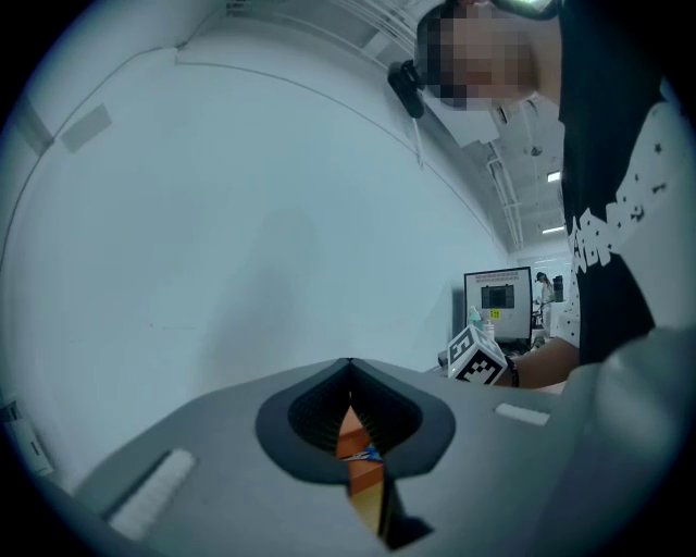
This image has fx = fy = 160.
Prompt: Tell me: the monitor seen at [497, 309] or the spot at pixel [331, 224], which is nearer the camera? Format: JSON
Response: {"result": "spot at pixel [331, 224]"}

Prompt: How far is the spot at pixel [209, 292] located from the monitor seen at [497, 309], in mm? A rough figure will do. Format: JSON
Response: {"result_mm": 1343}

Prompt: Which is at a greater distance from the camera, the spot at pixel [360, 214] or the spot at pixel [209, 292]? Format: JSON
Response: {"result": "spot at pixel [360, 214]"}

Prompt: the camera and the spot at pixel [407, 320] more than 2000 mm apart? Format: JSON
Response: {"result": false}

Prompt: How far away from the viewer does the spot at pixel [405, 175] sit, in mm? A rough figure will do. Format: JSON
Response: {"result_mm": 890}

